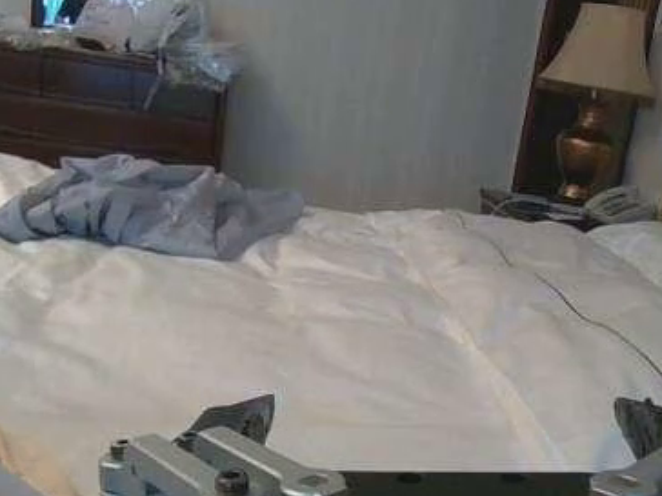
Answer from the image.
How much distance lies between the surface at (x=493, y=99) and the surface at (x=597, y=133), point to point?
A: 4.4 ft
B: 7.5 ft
A
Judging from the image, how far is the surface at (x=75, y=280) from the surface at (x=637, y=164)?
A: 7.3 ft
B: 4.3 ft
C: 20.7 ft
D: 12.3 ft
A
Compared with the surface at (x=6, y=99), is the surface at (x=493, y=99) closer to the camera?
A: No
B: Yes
A
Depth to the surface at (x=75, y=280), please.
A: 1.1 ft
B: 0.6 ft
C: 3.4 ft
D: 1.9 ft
C
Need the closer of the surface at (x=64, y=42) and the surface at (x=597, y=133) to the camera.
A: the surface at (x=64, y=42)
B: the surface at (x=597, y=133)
B
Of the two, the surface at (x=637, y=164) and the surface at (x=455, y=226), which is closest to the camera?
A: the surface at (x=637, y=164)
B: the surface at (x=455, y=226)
B
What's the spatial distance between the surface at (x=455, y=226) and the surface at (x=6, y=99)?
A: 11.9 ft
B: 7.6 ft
B
